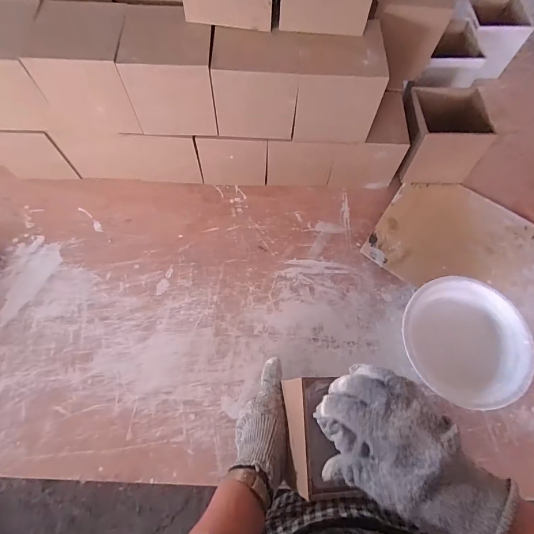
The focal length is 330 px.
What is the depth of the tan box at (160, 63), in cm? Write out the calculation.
Opposite edges: (166, 7), (166, 135)
True span ≈ 17.5 cm
Span in pixels = 135 - 7 = 128 px
Depth = focal length · true span / span in pixels = 330 · 17.5 / 128 = 45.1 cm
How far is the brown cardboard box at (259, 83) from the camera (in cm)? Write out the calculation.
Opposite edges: (252, 31), (252, 138)
True span ≈ 14.9 cm
Span in pixels = 138 - 31 = 107 px
Depth = focal length · true span / span in pixels = 330 · 14.9 / 107 = 46.0 cm
